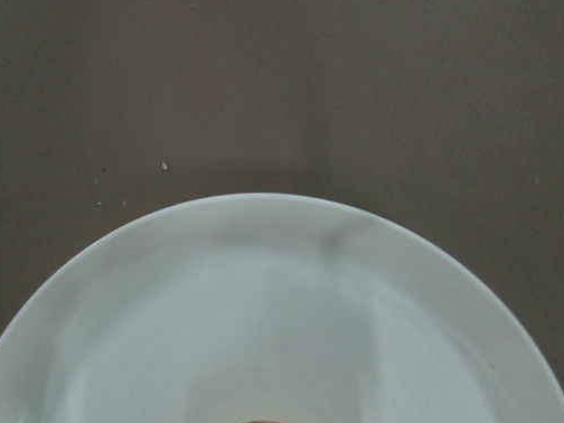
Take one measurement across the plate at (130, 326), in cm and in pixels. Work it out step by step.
Physical size: about 15.6 cm
Edge pixels: (5, 331), (525, 331)
Apparent size = 525 - 5 = 520 px
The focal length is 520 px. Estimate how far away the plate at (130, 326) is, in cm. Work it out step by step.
Distance = focal length * physical size / apparent size = 520 * 15.6 / 520 = 15.6 cm
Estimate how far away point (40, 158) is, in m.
0.19
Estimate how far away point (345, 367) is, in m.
0.17
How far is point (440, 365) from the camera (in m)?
0.16
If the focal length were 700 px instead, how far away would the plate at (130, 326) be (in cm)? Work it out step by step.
Distance = focal length * physical size / apparent size = 700 * 15.6 / 520 = 21.0 cm
